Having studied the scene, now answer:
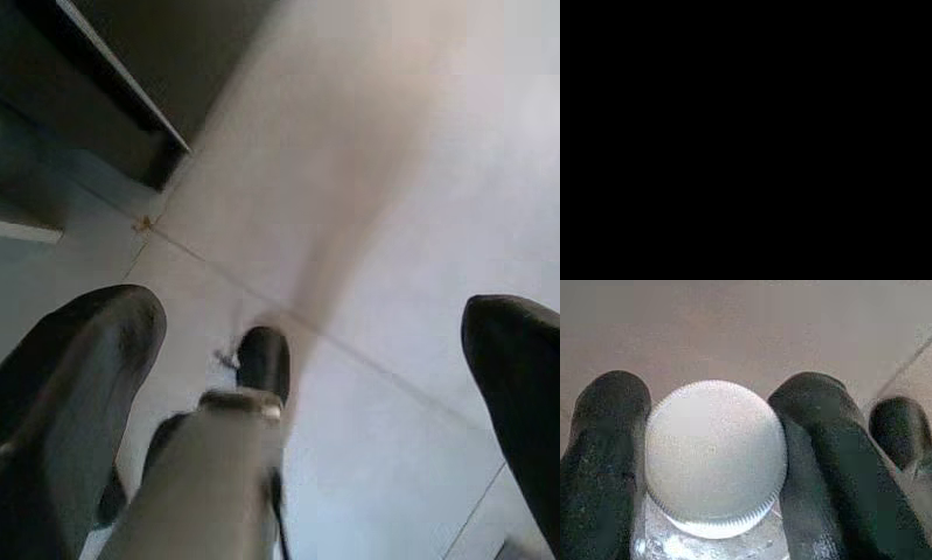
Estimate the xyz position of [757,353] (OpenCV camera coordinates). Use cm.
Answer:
(1.3, -8.7, 62.2)

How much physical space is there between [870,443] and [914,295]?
1.855ft

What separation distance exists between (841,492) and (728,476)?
0.02 meters

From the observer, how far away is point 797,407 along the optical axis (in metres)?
0.09

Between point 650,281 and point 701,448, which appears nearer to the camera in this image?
point 701,448

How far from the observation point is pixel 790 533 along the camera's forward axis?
0.09 m

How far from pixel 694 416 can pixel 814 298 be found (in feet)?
1.79

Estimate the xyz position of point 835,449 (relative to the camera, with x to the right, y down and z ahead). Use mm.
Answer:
(13, 4, 76)

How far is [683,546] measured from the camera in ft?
0.33

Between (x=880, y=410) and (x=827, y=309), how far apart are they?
0.14m

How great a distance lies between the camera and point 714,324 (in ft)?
2.04

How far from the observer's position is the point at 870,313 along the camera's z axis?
601 millimetres

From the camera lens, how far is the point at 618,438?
7.7 cm

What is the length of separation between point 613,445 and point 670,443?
0.01 metres

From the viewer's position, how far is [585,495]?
0.205ft

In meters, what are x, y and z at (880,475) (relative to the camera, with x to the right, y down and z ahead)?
(0.018, 0.008, 0.071)

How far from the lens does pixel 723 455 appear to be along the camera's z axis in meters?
0.09

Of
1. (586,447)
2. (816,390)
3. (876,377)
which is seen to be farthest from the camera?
(876,377)

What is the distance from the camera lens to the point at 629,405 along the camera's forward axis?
88 mm

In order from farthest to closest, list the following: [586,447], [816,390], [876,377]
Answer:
[876,377] > [816,390] > [586,447]

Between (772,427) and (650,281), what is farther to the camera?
(650,281)

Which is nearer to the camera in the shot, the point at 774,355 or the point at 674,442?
the point at 674,442
